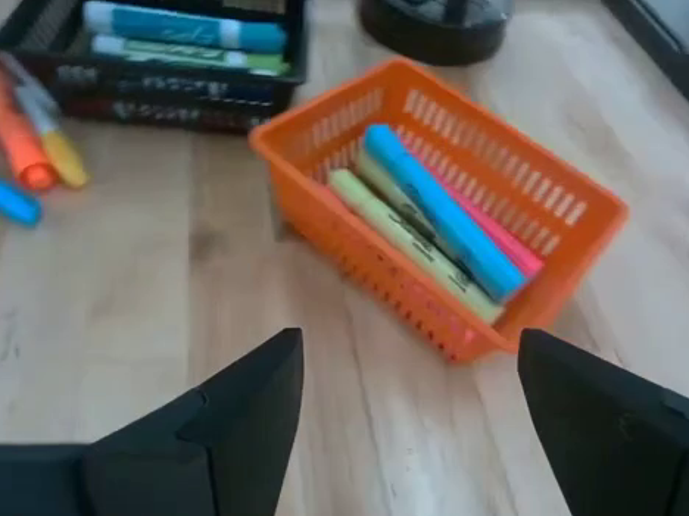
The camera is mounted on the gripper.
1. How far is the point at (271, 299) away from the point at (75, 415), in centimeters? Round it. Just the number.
9
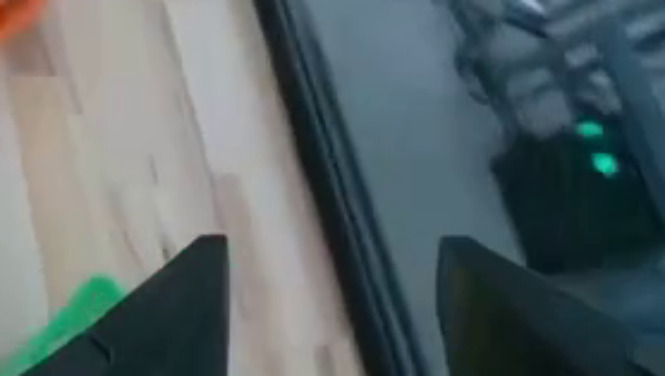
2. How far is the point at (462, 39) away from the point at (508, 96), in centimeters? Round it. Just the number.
29
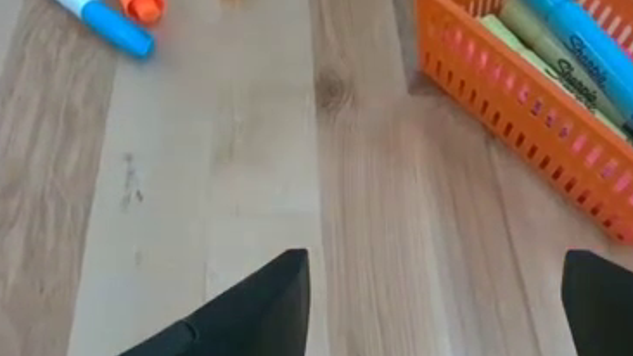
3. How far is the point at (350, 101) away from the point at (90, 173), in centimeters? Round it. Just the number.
11
